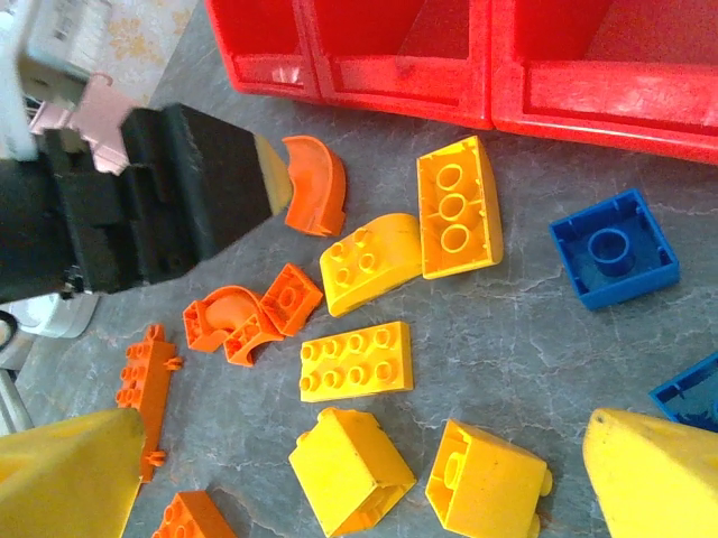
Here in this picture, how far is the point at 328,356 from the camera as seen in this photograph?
0.225 metres

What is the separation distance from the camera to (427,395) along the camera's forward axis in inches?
7.87

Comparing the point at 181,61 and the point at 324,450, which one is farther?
the point at 181,61

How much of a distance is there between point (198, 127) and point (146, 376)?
217 mm

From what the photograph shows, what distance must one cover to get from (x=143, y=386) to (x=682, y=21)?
0.368 metres

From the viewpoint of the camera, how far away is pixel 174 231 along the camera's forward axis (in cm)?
16.5

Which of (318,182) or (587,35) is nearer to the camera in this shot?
(587,35)

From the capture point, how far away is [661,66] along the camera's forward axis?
140 mm

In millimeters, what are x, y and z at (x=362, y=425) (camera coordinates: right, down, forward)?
(0, 72, 198)

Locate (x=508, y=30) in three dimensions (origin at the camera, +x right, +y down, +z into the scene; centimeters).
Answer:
(5.5, -8.9, 16.4)

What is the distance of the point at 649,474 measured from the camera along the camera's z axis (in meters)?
0.074

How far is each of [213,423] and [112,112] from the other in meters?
0.304

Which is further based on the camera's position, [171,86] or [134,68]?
[134,68]

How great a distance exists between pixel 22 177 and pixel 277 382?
0.526 feet

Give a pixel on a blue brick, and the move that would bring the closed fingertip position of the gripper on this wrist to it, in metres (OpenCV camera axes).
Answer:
(614, 250), offset (0.092, -0.041, 0.067)

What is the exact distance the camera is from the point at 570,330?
0.568 feet

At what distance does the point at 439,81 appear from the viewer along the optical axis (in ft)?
0.669

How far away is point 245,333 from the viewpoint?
26.4 centimetres
